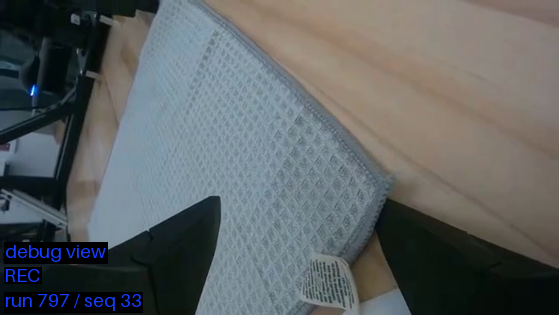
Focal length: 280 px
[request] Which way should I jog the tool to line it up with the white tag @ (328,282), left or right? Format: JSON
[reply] {"result": "right"}
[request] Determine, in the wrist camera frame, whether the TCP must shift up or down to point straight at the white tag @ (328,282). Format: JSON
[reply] {"result": "down"}
